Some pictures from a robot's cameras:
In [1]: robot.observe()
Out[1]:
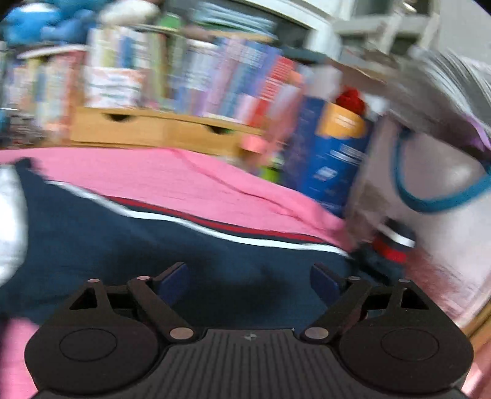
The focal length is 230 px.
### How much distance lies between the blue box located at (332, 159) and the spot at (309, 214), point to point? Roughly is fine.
My estimate is 92 millimeters.

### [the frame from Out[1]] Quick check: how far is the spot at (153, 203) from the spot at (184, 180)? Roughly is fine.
I'd say 96 millimeters.

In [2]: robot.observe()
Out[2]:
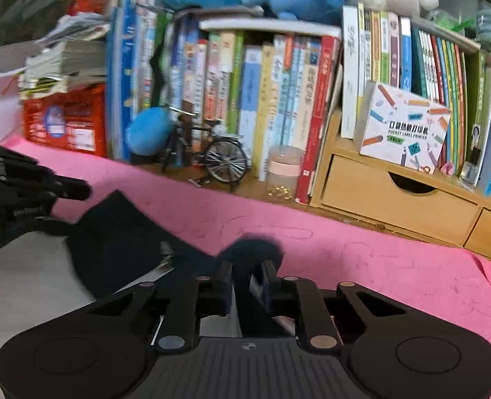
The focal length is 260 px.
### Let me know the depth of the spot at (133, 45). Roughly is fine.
324 millimeters or so.

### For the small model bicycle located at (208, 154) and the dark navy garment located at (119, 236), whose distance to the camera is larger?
The small model bicycle sits farther back.

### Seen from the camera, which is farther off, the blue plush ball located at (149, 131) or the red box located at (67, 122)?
My answer is the red box.

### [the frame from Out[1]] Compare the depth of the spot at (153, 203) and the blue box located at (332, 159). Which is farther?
The blue box located at (332, 159) is deeper.

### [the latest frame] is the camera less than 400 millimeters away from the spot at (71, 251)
Yep.

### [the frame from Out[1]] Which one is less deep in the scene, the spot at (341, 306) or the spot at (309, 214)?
The spot at (341, 306).

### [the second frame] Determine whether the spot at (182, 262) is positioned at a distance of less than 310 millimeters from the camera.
Yep.

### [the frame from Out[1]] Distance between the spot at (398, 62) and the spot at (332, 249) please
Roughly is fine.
approx 415 millimeters

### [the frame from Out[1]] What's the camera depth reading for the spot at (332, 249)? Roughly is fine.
269 millimeters.

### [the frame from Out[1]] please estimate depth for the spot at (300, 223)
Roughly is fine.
Around 332 millimeters.

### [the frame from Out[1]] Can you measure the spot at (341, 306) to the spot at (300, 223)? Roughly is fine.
About 267 millimeters.

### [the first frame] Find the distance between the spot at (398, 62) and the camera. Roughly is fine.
326 millimeters.

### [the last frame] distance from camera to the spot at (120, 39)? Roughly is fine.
That's 321 millimeters.

